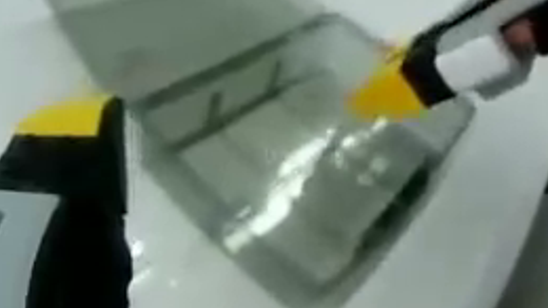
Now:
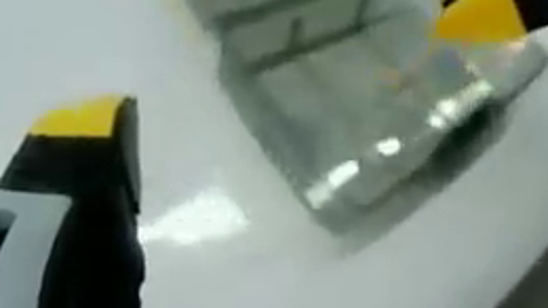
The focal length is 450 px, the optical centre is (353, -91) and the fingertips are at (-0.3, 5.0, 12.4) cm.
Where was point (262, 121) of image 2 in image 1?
[194, 202]
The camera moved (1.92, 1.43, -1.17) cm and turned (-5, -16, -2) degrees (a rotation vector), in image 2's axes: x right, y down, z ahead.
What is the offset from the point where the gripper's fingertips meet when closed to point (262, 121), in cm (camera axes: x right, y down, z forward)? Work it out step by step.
Same point in image 1: (194, 202)
Lens distortion: too large to triangulate
Depth by eye ≈ 18.8 cm
Right of the camera ≈ -4.2 cm
Down from the camera ≈ 9.8 cm
Offset = (right, down, depth) - fingertips = (-4.2, 9.8, 18.8) - (-0.3, 5.0, 12.4) = (-3.9, 4.8, 6.4) cm
Would the fingertips close on that exact spot? no
